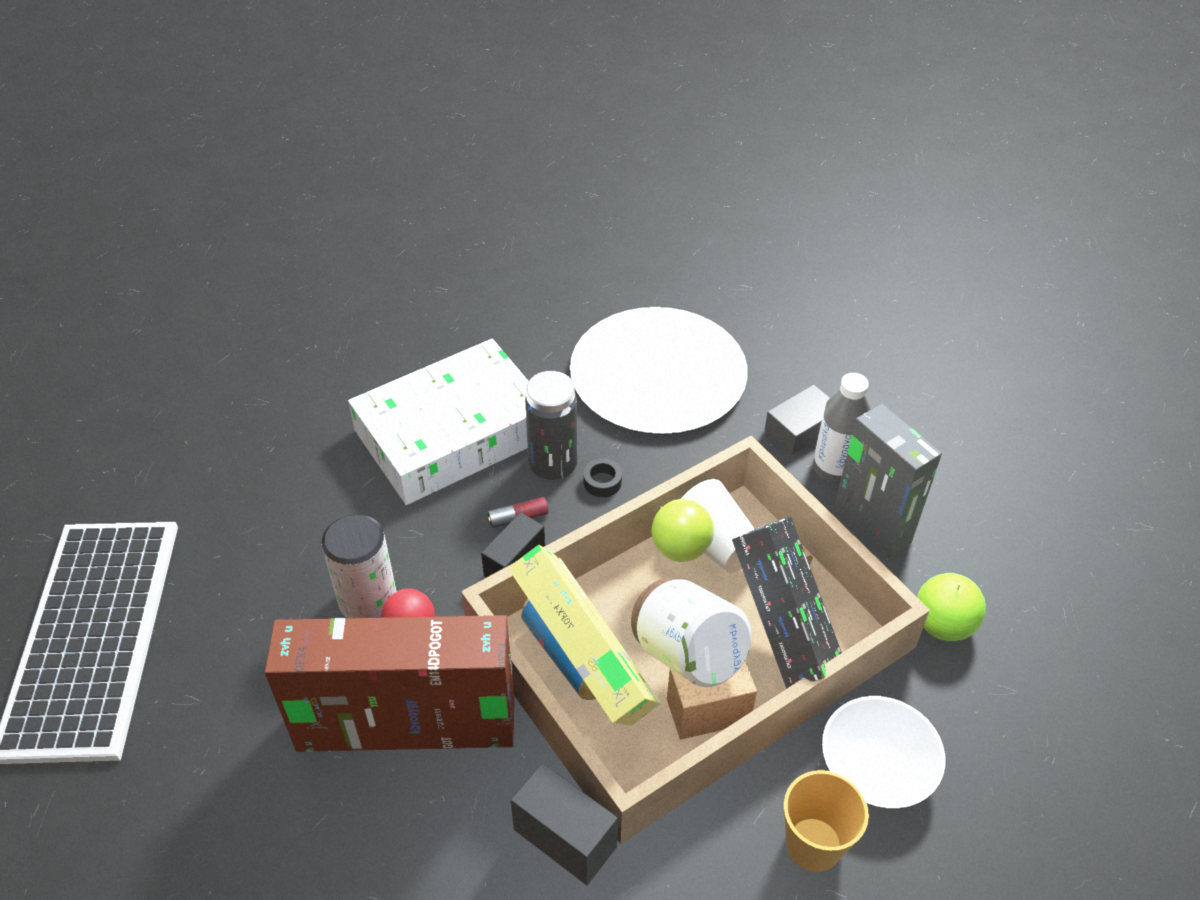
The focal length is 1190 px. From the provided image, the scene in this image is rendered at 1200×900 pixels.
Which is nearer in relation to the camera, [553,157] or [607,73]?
[553,157]

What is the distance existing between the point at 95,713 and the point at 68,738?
0.115 feet

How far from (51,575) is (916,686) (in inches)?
38.54

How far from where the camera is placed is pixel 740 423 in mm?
1542

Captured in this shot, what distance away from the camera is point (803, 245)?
178.0 cm

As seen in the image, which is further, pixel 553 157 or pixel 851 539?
pixel 553 157

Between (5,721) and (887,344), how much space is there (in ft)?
3.846

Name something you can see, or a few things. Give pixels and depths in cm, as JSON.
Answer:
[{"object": "box", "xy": [512, 544], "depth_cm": 135.4}]

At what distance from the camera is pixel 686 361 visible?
5.285 ft

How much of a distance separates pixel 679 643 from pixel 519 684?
7.49 inches

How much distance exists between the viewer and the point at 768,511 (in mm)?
1444

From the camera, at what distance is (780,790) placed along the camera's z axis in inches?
47.68

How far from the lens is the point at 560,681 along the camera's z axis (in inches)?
50.73

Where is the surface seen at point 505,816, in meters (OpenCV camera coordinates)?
(-0.094, 0.366, 1.191)

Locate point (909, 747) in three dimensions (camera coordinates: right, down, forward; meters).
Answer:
(0.320, 0.308, 1.233)

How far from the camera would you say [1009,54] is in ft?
7.004

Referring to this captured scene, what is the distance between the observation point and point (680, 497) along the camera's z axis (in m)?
1.397
